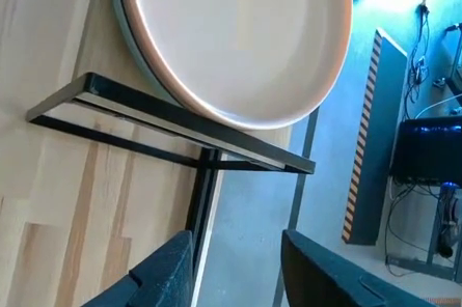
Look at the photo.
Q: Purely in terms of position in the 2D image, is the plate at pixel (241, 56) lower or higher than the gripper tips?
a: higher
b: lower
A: a
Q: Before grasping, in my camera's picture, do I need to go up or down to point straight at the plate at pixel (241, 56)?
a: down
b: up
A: b
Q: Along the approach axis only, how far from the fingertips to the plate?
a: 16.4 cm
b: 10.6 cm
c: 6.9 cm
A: a
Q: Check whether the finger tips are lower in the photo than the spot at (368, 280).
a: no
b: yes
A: a
